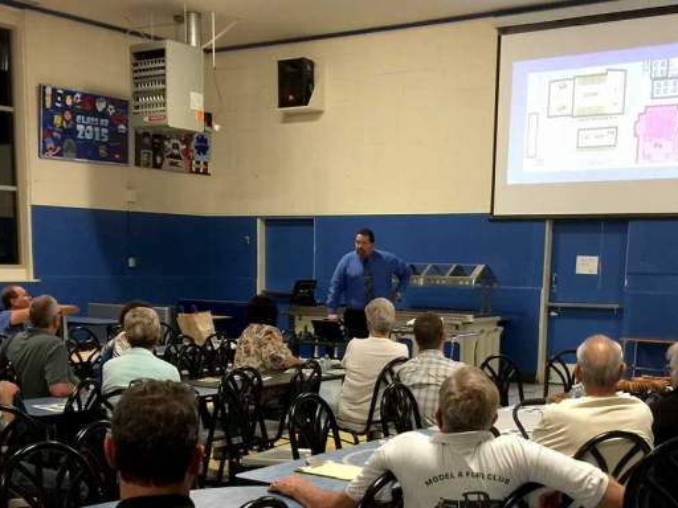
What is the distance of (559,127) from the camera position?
709cm

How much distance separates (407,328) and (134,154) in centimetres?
447

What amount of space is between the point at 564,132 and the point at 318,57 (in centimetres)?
338

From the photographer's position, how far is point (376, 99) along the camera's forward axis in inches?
326

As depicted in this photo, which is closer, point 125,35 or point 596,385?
point 596,385

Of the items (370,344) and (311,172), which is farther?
(311,172)

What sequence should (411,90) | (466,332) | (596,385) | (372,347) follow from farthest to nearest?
(411,90)
(466,332)
(372,347)
(596,385)

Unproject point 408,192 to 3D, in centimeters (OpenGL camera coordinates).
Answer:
(85, 75, -810)

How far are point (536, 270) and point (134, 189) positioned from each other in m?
5.19

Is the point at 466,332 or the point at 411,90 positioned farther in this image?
the point at 411,90

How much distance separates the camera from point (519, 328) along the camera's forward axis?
24.3 ft

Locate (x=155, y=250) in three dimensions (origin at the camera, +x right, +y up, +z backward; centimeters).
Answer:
(-250, 4, -905)

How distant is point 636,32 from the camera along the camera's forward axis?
6.67 metres

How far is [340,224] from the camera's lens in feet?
28.1

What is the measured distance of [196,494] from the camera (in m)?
2.07

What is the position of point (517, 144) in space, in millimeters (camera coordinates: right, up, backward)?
(1981, 1215, -7355)

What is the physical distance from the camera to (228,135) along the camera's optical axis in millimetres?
9502

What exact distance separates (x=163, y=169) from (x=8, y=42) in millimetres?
2395

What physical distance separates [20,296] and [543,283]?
17.0 ft

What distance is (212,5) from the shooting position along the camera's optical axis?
7.59 meters

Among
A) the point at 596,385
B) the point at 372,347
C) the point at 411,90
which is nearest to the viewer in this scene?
the point at 596,385

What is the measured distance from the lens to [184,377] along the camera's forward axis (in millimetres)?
4675

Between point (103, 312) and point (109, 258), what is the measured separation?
3.39 feet
